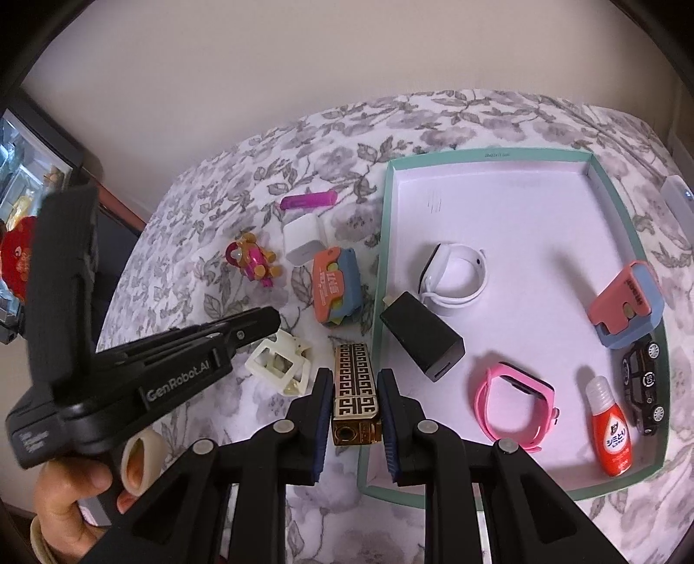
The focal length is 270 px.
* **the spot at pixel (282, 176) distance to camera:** 14in
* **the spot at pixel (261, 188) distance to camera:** 15in
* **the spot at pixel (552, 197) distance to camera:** 7in
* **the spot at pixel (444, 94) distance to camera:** 12in
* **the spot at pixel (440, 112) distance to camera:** 12in
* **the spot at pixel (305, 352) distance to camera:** 9in
